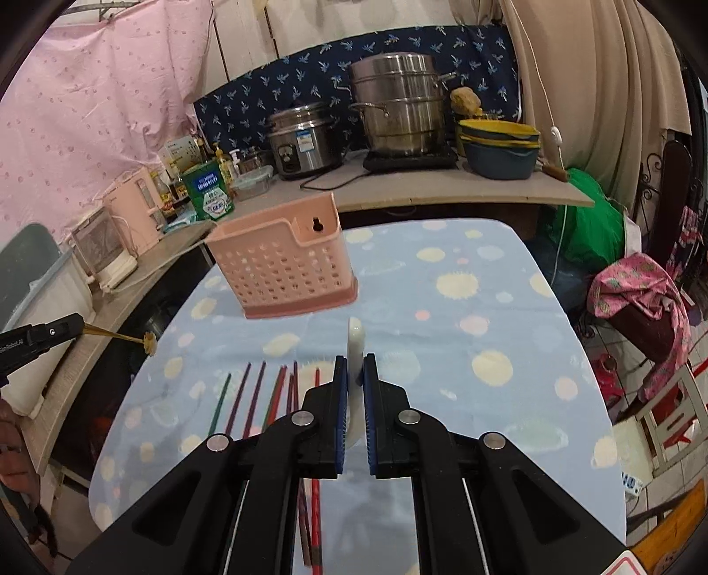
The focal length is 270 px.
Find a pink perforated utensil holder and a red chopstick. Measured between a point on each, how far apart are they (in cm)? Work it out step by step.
Pink perforated utensil holder: pixel (283, 258), depth ≈ 34.2 cm
Red chopstick: pixel (229, 426), depth ≈ 27.1 cm
Difference in the image plane ≈ 20.8 cm
Depth difference = 34.2 - 27.1 = 7.1 cm
Distance = sqrt(difference in the image plane^2 + depth difference^2) = sqrt(20.8^2 + 7.1^2) = 22.0 cm
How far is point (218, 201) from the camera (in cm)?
72.2
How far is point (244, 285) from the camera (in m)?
0.378
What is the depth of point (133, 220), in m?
0.603
